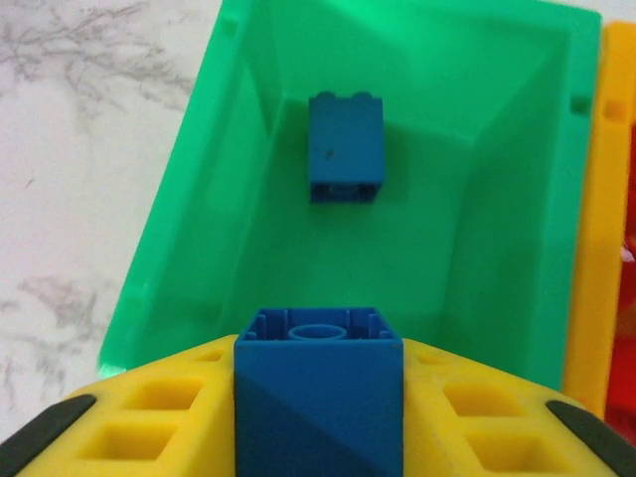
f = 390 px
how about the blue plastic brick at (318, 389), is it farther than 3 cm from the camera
Yes
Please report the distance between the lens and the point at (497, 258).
In this image, the depth of the point at (497, 258) is roughly 13.8 cm.
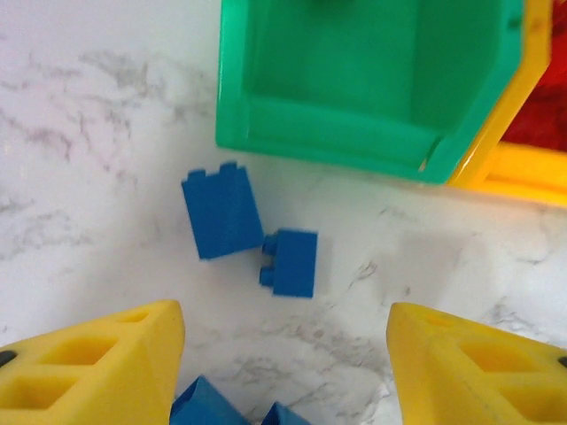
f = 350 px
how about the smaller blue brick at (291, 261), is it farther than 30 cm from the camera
No
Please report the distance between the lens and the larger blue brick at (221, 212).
In this image, the depth of the larger blue brick at (221, 212) is roughly 16.3 cm.
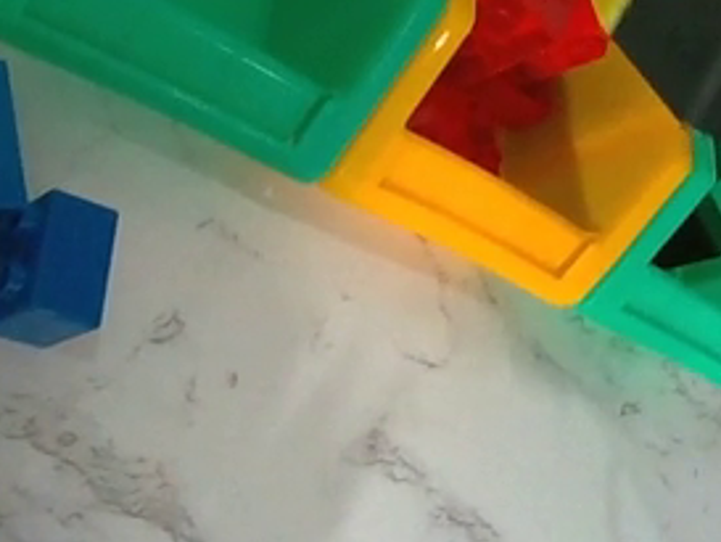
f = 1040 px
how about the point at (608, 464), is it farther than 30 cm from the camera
Yes
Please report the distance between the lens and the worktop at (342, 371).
In this image, the depth of the worktop at (342, 371) is roughly 34.4 cm.
